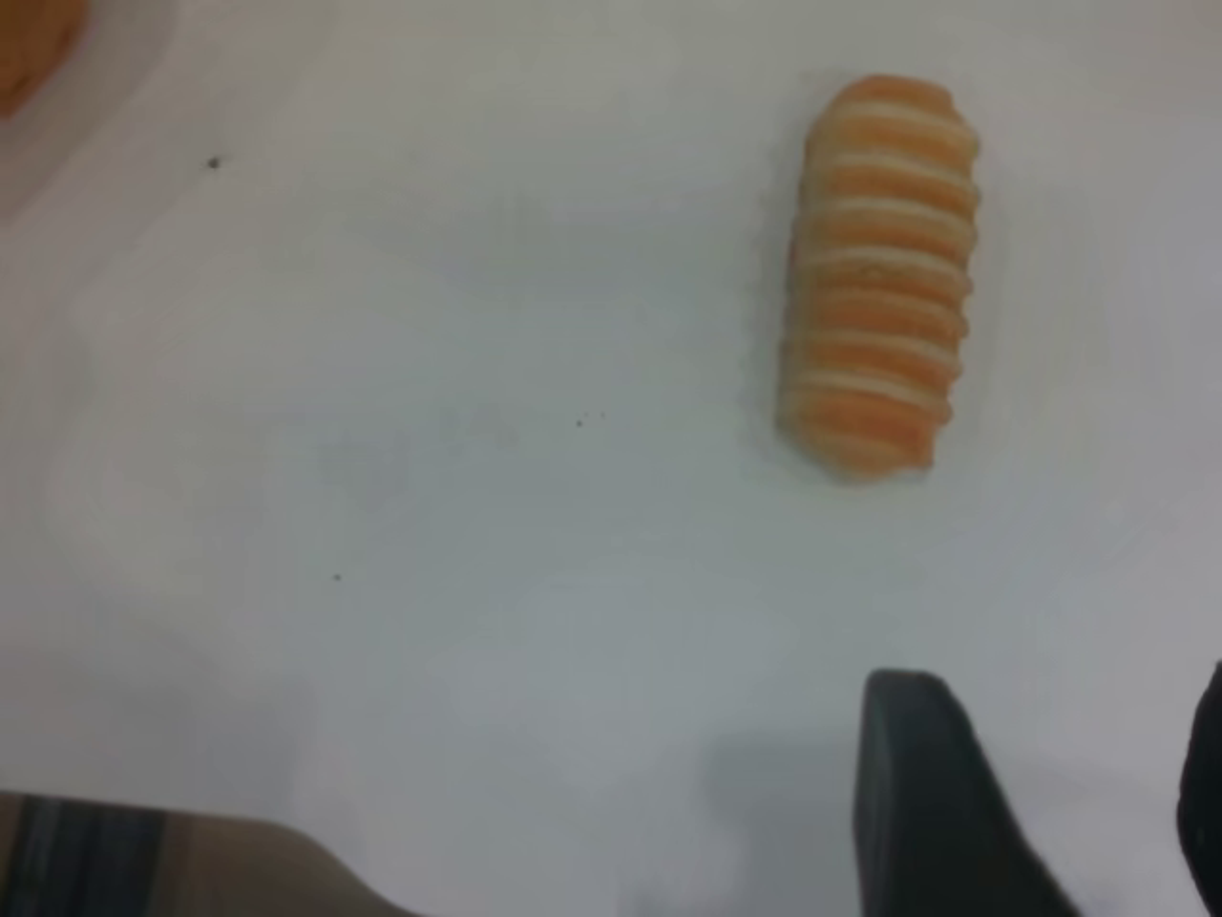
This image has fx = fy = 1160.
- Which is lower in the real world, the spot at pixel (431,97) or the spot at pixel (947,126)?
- the spot at pixel (431,97)
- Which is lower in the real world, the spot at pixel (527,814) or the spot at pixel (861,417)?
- the spot at pixel (527,814)
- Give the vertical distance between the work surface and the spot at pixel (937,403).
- 1.3 in
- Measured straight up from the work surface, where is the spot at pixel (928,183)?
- 1.5 in
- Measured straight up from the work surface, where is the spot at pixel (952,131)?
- 1.3 in
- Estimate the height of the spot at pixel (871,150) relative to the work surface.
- 1.5 in
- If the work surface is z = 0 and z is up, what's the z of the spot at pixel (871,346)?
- 1.7 in
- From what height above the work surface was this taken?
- 16.1 in
